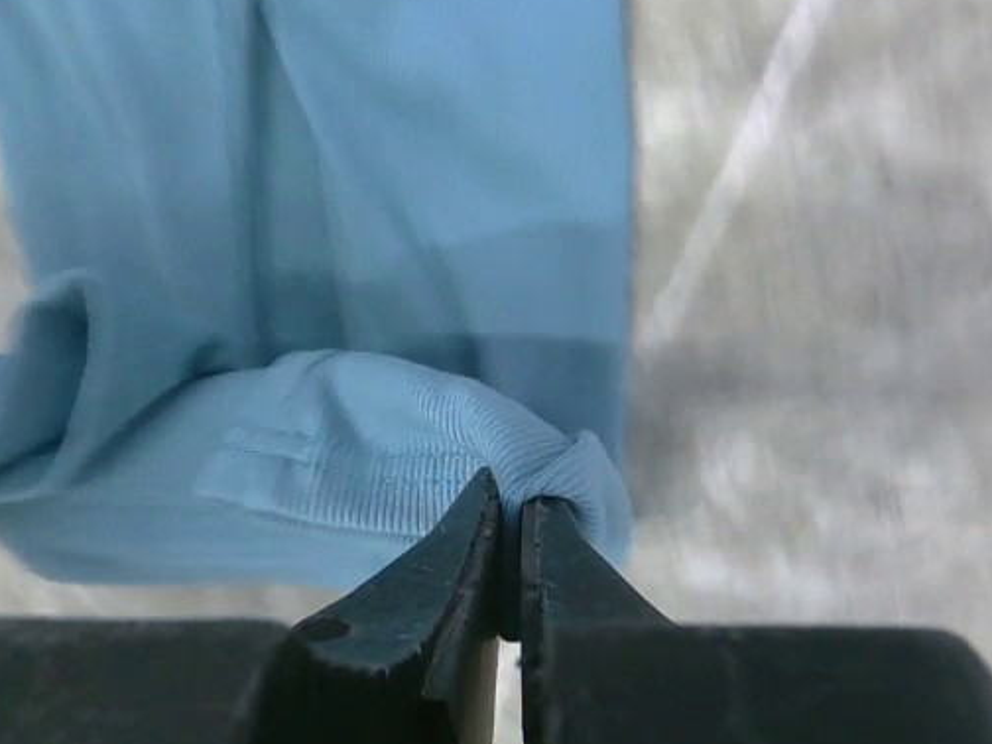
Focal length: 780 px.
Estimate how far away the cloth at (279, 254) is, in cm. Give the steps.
True size: about 18.4 cm
Endpoints: (26, 254), (630, 254)
Size in pixels = 630 - 26 = 604 px
Depth = focal length * true size / size in pixels = 780 * 18.4 / 604 = 23.8 cm
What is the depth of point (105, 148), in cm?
22.3
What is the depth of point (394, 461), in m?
0.159
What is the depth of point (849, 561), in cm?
24.0
